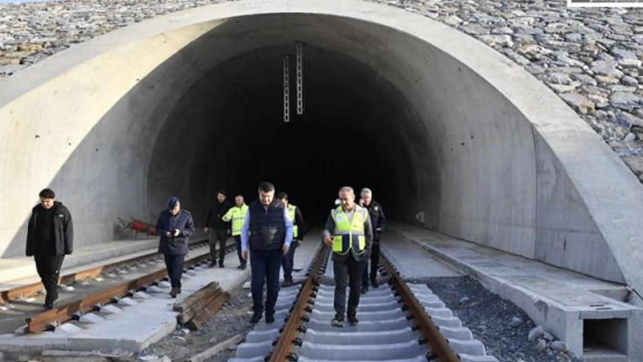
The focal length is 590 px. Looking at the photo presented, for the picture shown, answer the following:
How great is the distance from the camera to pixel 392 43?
41.3 ft

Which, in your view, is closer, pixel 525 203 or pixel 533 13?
pixel 525 203

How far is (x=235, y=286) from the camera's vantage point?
30.7 ft

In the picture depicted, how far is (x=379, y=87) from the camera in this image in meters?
16.3

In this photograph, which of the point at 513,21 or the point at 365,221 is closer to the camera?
the point at 365,221

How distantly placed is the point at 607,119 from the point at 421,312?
5.50m

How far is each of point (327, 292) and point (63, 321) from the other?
3.48m

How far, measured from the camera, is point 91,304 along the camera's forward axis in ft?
23.0

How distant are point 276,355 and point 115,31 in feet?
32.4

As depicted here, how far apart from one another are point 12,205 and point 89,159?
250 cm

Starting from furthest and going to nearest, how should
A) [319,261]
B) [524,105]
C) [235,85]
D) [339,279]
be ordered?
[235,85]
[319,261]
[524,105]
[339,279]

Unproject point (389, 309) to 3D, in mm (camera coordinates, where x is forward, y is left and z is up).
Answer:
(6917, -799, -1504)

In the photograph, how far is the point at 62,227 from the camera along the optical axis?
6760 mm

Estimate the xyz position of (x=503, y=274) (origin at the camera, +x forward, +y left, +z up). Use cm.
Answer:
(808, -249, -128)

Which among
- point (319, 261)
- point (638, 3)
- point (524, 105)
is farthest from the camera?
point (638, 3)

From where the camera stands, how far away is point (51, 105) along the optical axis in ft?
35.2

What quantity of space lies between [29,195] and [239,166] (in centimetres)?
1530

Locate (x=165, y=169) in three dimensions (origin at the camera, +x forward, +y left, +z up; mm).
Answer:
(16981, 4498, 346)

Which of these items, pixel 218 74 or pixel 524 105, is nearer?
pixel 524 105

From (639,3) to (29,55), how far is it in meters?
13.5

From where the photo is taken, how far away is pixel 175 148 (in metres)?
17.1

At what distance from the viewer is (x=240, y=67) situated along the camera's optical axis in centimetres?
1597

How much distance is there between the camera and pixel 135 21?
13442 mm
